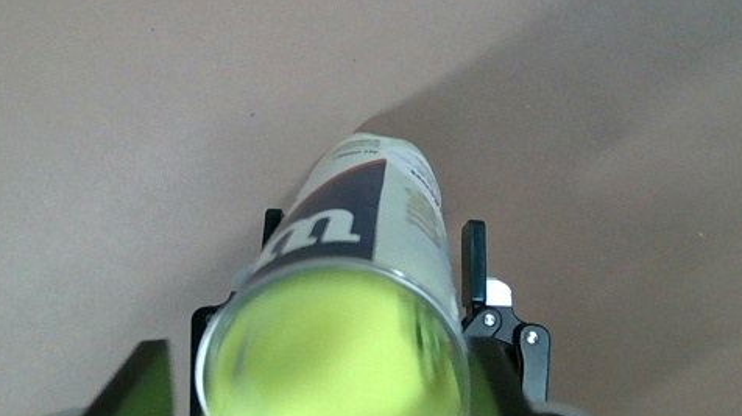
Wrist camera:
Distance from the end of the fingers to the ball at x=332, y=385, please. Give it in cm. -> Roughly 1.4 cm.
